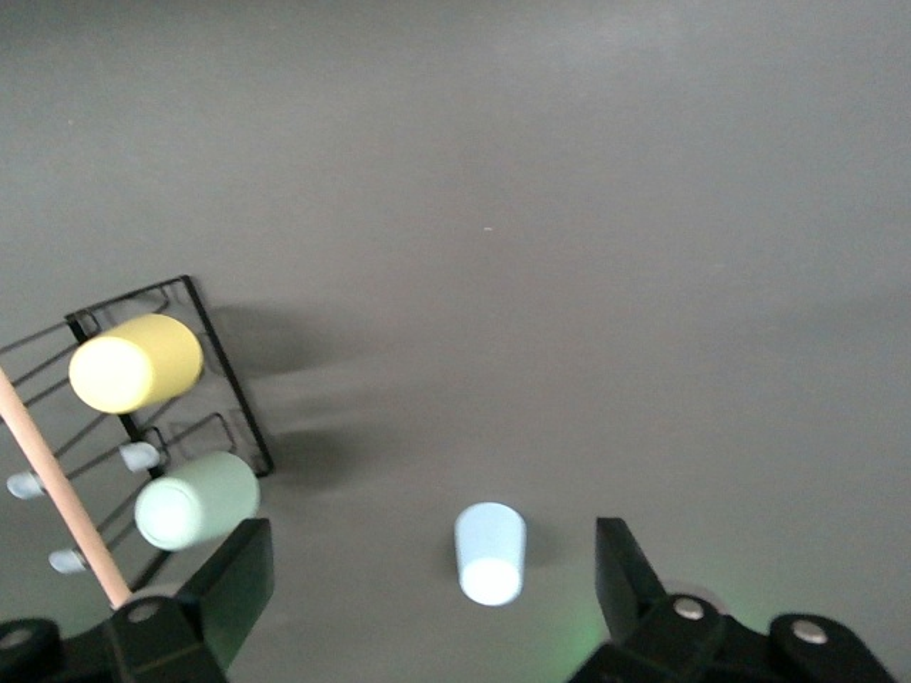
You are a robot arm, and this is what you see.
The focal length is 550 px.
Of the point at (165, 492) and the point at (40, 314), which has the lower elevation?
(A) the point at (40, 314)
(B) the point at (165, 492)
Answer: A
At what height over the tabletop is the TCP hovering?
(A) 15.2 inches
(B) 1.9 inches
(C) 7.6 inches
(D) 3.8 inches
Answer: A
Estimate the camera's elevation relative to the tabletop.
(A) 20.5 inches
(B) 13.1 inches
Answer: A
